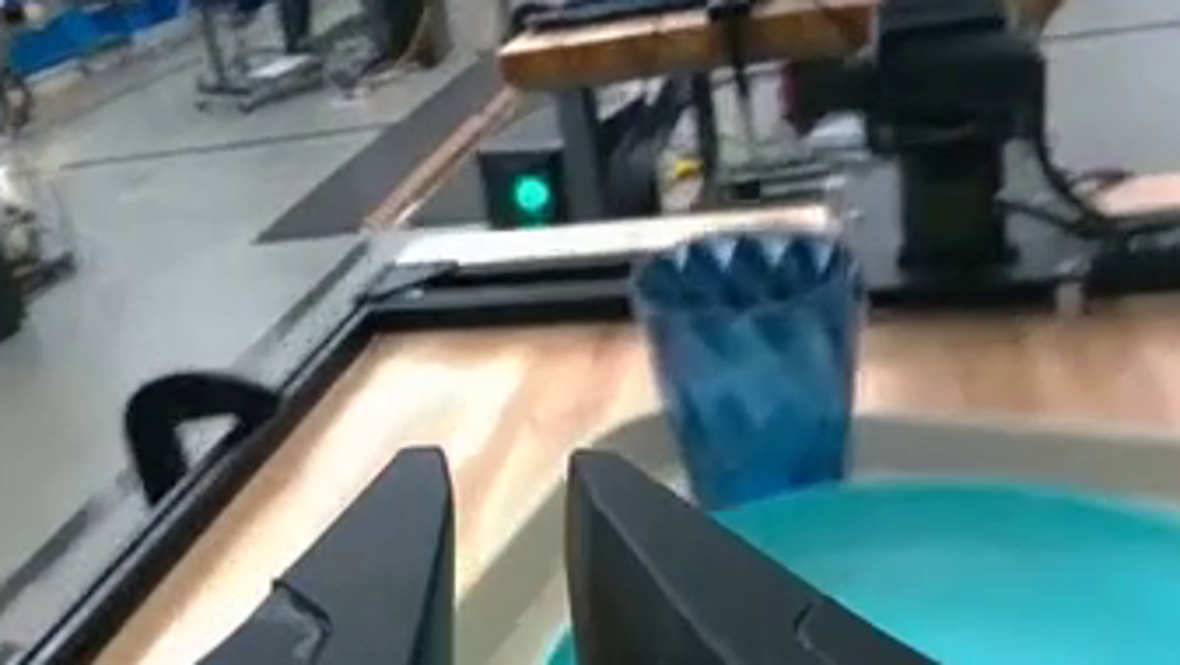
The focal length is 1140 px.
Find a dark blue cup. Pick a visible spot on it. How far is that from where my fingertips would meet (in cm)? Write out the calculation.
Where the fingertips would meet: pixel (536, 508), depth ≈ 11.0 cm
Dark blue cup: pixel (768, 421), depth ≈ 44.0 cm
Ahead = object depth − fingertip depth = 44.0 − 11.0 = 33.0 cm
Right of the fingertips ≈ 12.1 cm
Down from the fingertips ≈ 2.4 cm
Distance = √(ahead² + right² + down²) = √(33.0² + 12.1² + 2.4²) = 35.2 cm
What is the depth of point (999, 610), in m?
0.387
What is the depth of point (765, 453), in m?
0.445
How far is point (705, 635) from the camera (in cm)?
6.9
